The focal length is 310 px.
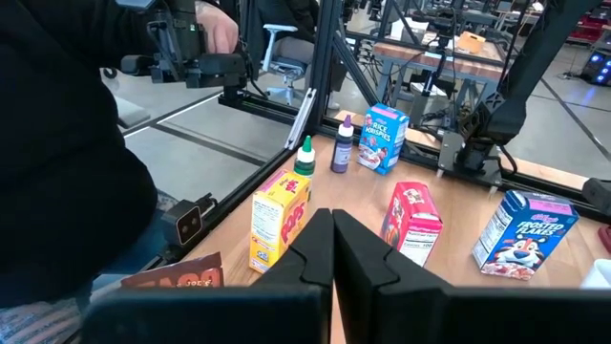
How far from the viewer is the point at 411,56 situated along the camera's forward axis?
1.749 m

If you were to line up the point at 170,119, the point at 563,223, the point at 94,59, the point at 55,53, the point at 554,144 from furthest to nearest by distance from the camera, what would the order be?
1. the point at 554,144
2. the point at 170,119
3. the point at 94,59
4. the point at 55,53
5. the point at 563,223

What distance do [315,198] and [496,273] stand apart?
11.68 inches

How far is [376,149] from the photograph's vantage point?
0.624 metres

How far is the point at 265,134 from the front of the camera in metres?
2.492

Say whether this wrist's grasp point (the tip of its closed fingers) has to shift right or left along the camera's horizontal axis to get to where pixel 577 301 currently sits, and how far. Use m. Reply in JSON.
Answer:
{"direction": "right", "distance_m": 0.020}

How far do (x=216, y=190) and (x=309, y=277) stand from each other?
1836 mm

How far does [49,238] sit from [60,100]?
0.227 m

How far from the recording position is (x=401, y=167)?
2.198ft

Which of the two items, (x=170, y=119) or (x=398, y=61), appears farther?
(x=170, y=119)

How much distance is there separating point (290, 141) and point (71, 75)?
0.412m

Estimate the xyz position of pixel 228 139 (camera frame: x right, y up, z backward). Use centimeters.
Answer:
(-57.0, 23.2, -235.0)

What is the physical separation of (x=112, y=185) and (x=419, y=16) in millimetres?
2266

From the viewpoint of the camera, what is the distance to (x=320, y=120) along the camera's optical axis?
75.5cm

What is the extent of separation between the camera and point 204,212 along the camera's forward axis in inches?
18.09

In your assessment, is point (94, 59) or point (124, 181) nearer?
point (94, 59)

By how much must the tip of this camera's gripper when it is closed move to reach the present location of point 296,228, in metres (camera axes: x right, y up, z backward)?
(-0.020, -0.058, -0.295)

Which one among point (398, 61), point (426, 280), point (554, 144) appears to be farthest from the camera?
point (554, 144)

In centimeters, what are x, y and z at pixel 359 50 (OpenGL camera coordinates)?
(35.1, 75.5, -195.6)

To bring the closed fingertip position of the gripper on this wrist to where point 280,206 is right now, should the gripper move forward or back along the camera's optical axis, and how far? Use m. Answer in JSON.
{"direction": "forward", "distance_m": 0.228}

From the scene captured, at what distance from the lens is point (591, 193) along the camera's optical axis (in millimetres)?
316

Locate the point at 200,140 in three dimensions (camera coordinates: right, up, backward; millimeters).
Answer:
(-761, 212, -2291)

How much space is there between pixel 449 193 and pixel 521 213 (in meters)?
0.223

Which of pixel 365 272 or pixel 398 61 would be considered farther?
pixel 398 61

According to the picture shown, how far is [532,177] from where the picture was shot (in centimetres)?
66.8

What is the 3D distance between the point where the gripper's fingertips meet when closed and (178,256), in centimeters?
36.3

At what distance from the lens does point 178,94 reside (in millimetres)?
2985
